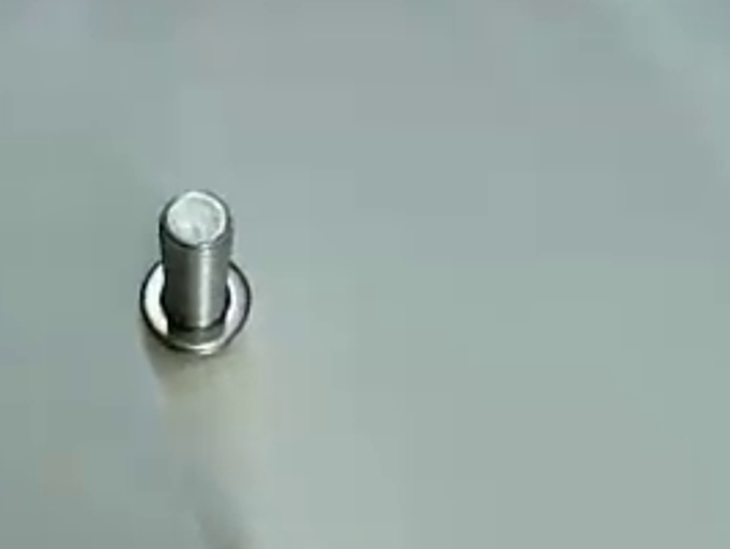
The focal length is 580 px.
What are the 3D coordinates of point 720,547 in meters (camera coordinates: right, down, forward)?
(0.177, 0.117, 0.217)

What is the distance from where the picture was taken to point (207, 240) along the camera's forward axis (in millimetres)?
139

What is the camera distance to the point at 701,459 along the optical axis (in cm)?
23.4

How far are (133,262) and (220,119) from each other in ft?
0.263

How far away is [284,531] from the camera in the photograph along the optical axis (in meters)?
0.170

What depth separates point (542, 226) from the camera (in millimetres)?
265

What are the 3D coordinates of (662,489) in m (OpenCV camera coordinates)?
(0.136, 0.087, 0.220)

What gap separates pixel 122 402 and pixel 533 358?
6.23 inches

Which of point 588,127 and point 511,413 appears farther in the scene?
point 588,127

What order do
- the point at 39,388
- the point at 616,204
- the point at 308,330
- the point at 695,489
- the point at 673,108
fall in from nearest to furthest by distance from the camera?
the point at 39,388 → the point at 308,330 → the point at 695,489 → the point at 616,204 → the point at 673,108

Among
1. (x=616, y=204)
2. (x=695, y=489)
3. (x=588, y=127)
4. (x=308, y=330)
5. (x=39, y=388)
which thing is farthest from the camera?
(x=588, y=127)

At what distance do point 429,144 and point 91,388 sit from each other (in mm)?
182

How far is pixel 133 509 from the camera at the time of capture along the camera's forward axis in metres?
0.160

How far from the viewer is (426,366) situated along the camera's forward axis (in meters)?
0.213

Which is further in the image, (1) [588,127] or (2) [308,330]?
(1) [588,127]

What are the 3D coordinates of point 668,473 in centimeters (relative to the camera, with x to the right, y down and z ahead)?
(14.0, 8.1, 22.5)

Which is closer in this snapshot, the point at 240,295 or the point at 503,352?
the point at 240,295

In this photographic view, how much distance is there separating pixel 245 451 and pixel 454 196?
0.472 ft

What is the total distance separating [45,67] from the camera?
23.6 centimetres

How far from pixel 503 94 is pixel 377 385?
18.7cm

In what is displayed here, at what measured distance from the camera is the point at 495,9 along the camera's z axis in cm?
35.3

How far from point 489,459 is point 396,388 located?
4.4 cm

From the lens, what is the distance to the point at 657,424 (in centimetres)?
23.4
